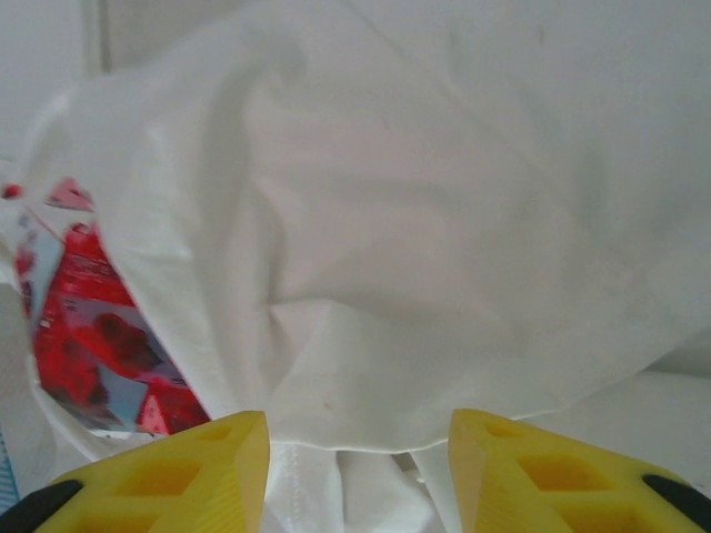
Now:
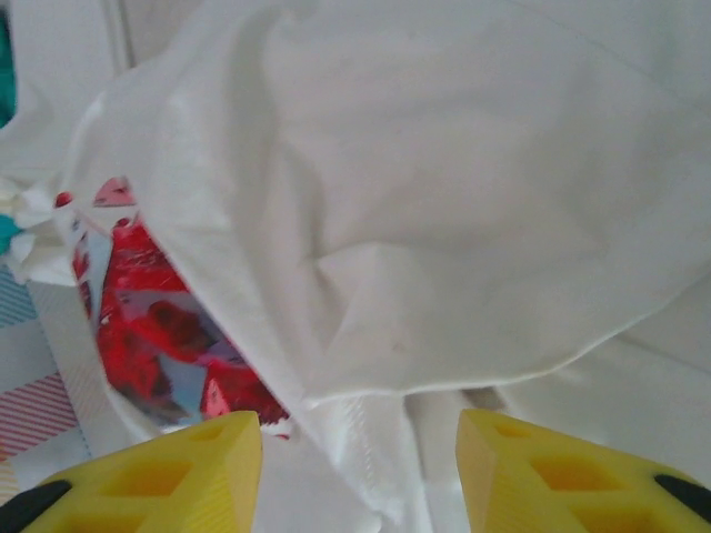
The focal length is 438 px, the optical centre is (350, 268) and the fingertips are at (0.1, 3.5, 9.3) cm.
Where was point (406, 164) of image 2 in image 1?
[364, 236]
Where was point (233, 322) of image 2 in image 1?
[181, 349]
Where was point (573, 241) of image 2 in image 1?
[498, 334]
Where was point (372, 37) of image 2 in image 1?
[351, 117]
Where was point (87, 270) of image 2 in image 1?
[31, 269]
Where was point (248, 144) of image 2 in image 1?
[218, 187]
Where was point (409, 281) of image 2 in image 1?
[353, 344]
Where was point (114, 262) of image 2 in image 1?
[64, 267]
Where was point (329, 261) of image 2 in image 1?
[283, 309]
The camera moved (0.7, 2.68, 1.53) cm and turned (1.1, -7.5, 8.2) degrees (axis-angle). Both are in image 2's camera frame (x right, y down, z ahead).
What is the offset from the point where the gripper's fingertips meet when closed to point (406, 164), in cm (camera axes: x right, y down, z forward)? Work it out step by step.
In image 1: (364, 236)
Lens distortion: small
With the camera's turn undone = (364, 236) rotated by (-1.1, 7.5, -8.2) degrees = (418, 238)
Parallax in y = 238 − 164 = 74 px
Pixels from centre = 238 − 268 = -30 px
Depth = (focal length × move down − pixels from centre × move ahead) / parallax = (438 × 2.68 − (-30) × 1.53) / 74 = (1173.84 − (-45.9)) / 74 = 1219.74 / 74 = 16.5 cm
Right of the camera = (x − centre x) × depth / focal length = (406 − 350) × 16.5 / 438 = 2.1 cm
Down from the camera = (y − centre y) × depth / focal length = (164 − 268) × 16.5 / 438 = -3.9 cm
Offset = (right, down, depth) − fingertips = (2.1, -3.9, 16.5) − (0.1, 3.5, 9.3) = (2.0, -7.4, 7.2) cm
Would closing now pinch that exact spot? no
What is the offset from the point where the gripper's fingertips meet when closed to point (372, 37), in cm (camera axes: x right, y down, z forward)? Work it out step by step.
In image 1: (351, 117)
Lens distortion: small
With the camera's turn undone = (351, 117) rotated by (-1.1, 7.5, -8.2) degrees = (387, 123)
Parallax in y = 123 − 37 = 86 px
Pixels from centre = 123 − 268 = -145 px
Depth = (focal length × move down − pixels from centre × move ahead) / parallax = (438 × 2.68 − (-145) × 1.53) / 86 = (1173.84 − (-221.85)) / 86 = 1395.69 / 86 = 16.2 cm
Right of the camera = (x − centre x) × depth / focal length = (372 − 350) × 16.2 / 438 = 0.8 cm
Down from the camera = (y − centre y) × depth / focal length = (37 − 268) × 16.2 / 438 = -8.5 cm
Offset = (right, down, depth) − fingertips = (0.8, -8.5, 16.2) − (0.1, 3.5, 9.3) = (0.7, -12.0, 6.9) cm
Would closing now pinch that exact spot? no
